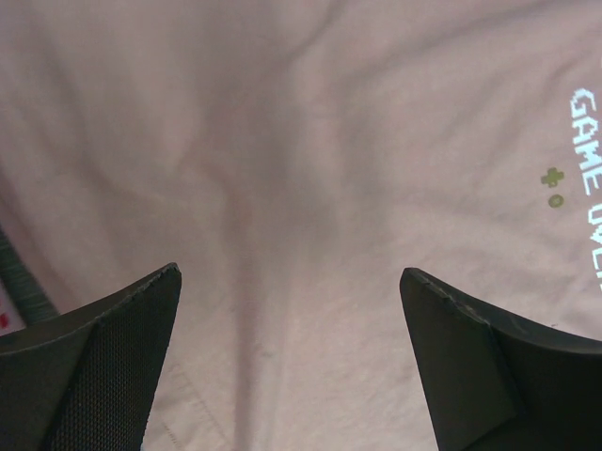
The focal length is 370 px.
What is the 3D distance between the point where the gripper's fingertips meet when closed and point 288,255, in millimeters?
47

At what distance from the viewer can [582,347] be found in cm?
6.3

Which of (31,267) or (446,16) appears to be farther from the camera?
(31,267)

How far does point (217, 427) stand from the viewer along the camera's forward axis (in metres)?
0.225

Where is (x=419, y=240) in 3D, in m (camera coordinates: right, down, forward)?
(0.063, 0.007, 0.197)

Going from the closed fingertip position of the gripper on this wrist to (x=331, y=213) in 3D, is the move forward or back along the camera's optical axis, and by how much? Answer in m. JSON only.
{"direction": "forward", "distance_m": 0.042}

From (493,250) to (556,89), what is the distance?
8.5 centimetres

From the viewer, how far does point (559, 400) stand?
63mm

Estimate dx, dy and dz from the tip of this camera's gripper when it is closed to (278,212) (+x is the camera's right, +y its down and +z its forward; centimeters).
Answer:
(-0.8, -2.6, 4.0)

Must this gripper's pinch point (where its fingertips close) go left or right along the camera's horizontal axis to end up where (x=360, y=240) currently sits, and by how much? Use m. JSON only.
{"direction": "right", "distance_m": 0.035}

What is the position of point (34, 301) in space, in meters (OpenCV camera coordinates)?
(-0.146, 0.040, 0.200)

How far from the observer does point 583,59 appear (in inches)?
6.90

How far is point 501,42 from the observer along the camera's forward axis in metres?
0.171

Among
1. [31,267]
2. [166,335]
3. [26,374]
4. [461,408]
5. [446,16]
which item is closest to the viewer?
[26,374]

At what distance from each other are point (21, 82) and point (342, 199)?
0.161 m

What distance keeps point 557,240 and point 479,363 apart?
15.0cm

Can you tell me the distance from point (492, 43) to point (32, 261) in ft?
0.837

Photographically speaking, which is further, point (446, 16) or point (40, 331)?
point (446, 16)

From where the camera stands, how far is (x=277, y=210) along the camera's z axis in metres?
0.189

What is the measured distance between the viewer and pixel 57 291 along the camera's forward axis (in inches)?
7.81

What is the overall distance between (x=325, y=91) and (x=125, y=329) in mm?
132

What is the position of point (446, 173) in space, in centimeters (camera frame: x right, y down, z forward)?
(7.4, -2.8, 18.8)

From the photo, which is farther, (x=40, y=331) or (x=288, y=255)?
(x=288, y=255)

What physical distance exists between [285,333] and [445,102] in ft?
0.483

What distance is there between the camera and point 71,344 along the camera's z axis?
0.253 feet

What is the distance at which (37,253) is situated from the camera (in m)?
0.192

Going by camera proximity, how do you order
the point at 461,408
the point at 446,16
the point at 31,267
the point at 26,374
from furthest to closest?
the point at 31,267 → the point at 446,16 → the point at 461,408 → the point at 26,374
